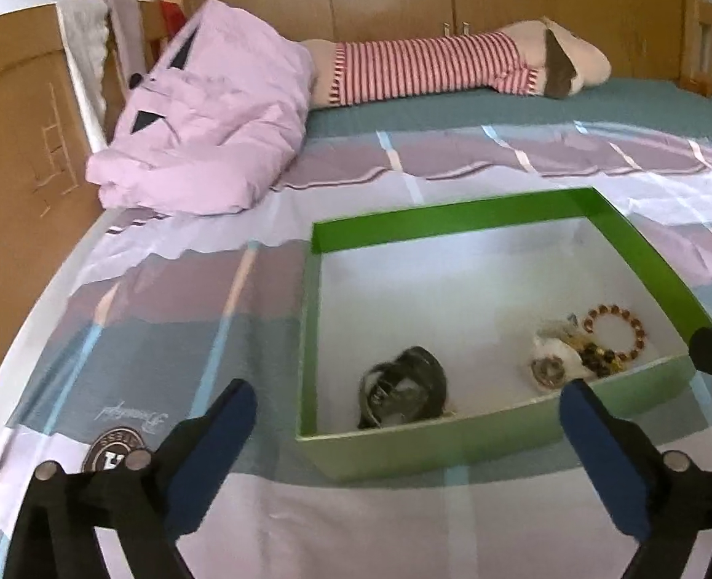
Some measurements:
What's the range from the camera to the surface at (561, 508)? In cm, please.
18.2 centimetres

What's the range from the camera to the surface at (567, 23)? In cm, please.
91.6 centimetres

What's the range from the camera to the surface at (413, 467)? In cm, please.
21.7 centimetres

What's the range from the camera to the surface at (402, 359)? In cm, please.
27.6 centimetres

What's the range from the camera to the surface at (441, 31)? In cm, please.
97.8 centimetres

